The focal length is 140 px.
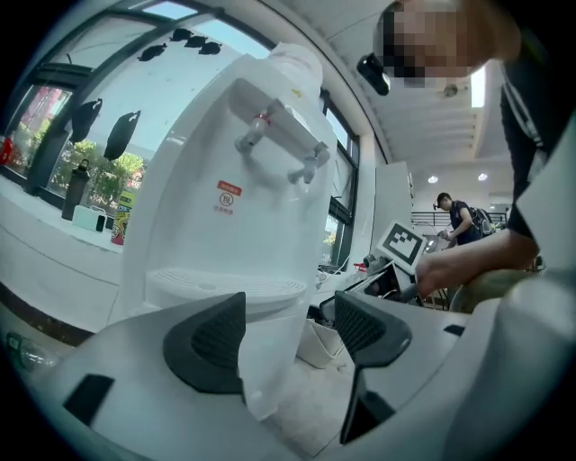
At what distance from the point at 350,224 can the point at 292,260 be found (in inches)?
64.13

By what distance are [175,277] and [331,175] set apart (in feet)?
1.099

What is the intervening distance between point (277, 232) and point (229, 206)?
9.2 centimetres

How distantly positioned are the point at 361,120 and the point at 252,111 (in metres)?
2.343

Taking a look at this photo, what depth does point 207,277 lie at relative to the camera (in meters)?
0.146

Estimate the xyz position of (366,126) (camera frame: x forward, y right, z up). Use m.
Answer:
(1.681, 1.183, 1.617)

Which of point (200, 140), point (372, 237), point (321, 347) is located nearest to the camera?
point (200, 140)

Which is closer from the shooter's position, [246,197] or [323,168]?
[246,197]

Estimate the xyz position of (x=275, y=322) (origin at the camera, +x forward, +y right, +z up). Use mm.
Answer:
(195, -26, -153)

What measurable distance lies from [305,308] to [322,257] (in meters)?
1.259

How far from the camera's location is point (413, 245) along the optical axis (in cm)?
15.8

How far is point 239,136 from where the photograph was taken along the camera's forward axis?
0.588 feet

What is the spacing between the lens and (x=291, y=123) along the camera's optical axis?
0.687 ft

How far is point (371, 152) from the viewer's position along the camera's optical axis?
170.2 cm

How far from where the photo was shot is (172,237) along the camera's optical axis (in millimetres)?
126

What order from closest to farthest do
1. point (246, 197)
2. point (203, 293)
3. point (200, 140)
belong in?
point (203, 293) < point (200, 140) < point (246, 197)

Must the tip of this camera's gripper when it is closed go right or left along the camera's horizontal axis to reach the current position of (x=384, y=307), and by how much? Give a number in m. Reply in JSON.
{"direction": "right", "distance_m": 0.038}

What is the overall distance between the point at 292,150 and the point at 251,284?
25.0 centimetres

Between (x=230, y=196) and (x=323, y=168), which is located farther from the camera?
(x=323, y=168)

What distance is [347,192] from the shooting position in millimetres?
1661

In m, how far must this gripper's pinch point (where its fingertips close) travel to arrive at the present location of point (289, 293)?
0.076

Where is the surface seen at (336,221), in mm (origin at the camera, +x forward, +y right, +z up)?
(1618, 545, 84)

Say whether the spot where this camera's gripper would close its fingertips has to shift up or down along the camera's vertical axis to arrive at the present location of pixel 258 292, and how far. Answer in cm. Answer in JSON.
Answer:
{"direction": "down", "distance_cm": 2.3}

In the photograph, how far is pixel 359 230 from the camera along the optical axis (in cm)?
157.8

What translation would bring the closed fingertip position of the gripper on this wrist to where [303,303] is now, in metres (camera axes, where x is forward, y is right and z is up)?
(0.131, 0.015, -0.091)

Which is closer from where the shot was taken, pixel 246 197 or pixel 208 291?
pixel 208 291

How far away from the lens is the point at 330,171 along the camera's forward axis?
0.296 m
